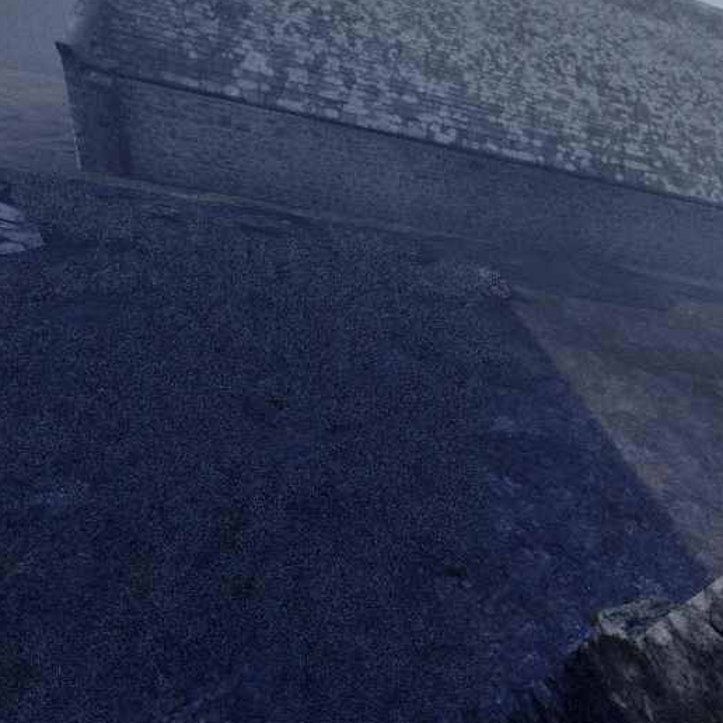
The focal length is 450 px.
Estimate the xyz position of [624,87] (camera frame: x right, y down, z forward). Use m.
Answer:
(10.07, -10.38, 17.70)

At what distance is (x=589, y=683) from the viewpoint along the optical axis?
2812 millimetres

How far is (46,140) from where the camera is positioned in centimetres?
1697

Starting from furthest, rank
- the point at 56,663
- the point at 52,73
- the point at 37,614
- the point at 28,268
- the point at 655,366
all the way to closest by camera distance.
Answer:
the point at 52,73 > the point at 655,366 > the point at 28,268 > the point at 37,614 > the point at 56,663

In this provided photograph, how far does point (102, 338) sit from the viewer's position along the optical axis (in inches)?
285

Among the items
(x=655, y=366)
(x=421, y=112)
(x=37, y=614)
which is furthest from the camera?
(x=421, y=112)

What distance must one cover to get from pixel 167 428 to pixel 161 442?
295 millimetres

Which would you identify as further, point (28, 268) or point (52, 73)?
point (52, 73)

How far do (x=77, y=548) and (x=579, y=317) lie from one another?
12.8 m

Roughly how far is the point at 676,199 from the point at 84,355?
20200mm

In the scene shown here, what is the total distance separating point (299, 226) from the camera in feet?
48.2

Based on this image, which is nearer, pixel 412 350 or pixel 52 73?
pixel 412 350

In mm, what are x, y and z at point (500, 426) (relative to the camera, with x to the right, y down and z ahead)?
(2513, 1196, 7907)

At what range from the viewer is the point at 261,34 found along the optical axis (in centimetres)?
1503

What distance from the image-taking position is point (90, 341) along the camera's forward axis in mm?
7197

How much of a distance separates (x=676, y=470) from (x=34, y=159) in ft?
63.7

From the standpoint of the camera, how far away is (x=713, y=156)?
58.6 feet

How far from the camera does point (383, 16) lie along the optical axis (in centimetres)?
1607

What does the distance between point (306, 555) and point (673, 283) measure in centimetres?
1904

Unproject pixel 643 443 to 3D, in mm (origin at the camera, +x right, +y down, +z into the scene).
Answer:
(5401, 1588, 8282)

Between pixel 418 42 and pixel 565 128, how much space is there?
5.95 m

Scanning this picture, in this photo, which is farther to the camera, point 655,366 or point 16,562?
point 655,366

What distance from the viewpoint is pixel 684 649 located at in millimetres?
2247
